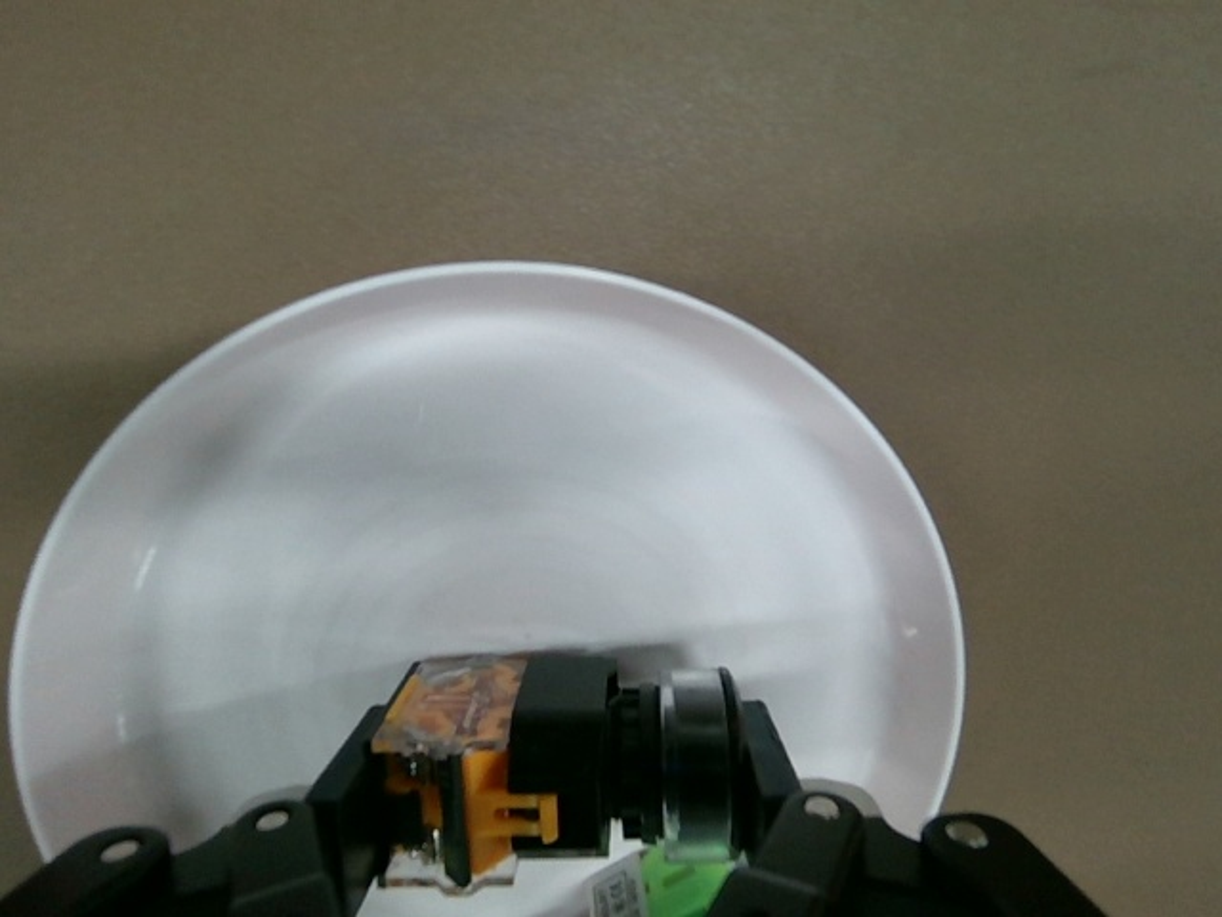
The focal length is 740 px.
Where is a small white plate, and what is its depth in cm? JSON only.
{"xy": [461, 457], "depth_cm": 14.7}
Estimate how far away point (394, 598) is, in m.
0.152
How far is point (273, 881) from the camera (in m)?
0.091
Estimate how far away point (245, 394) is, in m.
0.133
